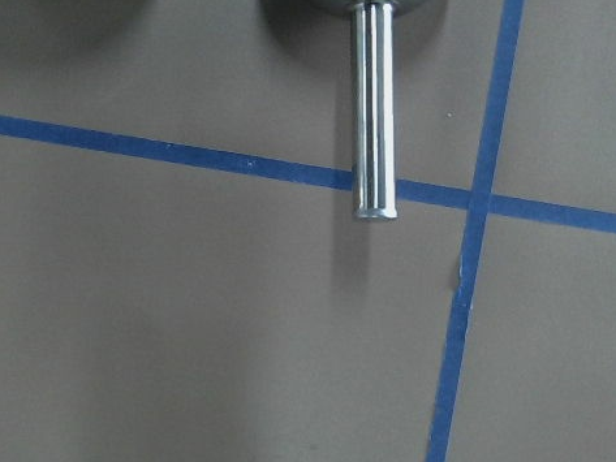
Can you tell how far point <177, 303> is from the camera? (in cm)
30.9 centimeters
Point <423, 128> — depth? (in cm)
30.9 centimeters
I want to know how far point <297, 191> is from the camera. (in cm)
30.9 centimeters
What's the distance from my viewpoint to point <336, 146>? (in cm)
30.9 centimeters
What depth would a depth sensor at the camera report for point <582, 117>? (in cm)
31.0 centimeters
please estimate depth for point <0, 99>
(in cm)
30.4 centimeters
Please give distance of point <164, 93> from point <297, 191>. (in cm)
8.5 centimeters
